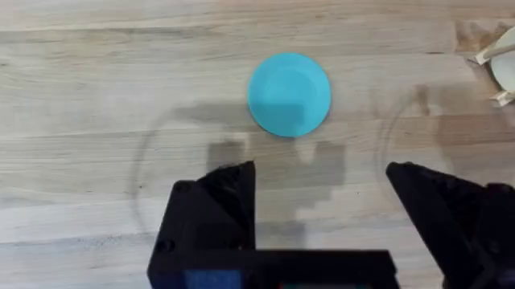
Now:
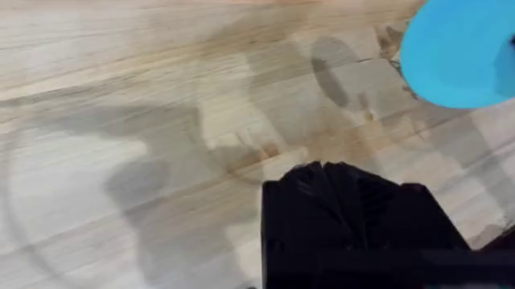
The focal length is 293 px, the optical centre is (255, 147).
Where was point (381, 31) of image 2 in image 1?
[462, 27]
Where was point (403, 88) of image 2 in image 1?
[478, 92]
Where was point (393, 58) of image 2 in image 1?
[475, 57]
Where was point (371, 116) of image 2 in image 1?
[428, 110]
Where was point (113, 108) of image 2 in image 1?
[192, 49]
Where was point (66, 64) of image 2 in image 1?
[169, 10]
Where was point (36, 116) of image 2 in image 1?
[141, 44]
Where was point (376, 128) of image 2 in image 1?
[431, 124]
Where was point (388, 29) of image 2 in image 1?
[471, 26]
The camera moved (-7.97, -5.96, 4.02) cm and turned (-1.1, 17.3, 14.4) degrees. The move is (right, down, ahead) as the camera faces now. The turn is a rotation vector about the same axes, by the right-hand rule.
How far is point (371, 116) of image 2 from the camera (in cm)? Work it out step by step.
Same point in image 1: (428, 110)
Lens distortion: small
Without the rotation = (428, 110) rotated by (1.1, -17.3, -14.4) degrees = (312, 82)
Parallax in x = 312 − 371 = -59 px
Pixels from centre = 312 − 255 = 57 px
Depth = (focal length × move right − pixels from centre × move ahead) ÷ parallax = (293 × (-7.97) − 57 × 4.02) ÷ (-59) = (-2335.21 − 229.14) ÷ (-59) = -2564.35 ÷ (-59) = 43.5 cm
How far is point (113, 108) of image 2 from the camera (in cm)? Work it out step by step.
Same point in image 1: (192, 49)
Lens distortion: small
Without the rotation = (192, 49) rotated by (1.1, -17.3, -14.4) degrees = (62, 62)
Parallax in x = 62 − 113 = -51 px
Pixels from centre = 62 − 255 = -193 px
Depth = (focal length × move right − pixels from centre × move ahead) ÷ parallax = (293 × (-7.97) − (-193) × 4.02) ÷ (-51) = (-2335.21 − (-775.86)) ÷ (-51) = -1559.35 ÷ (-51) = 30.6 cm
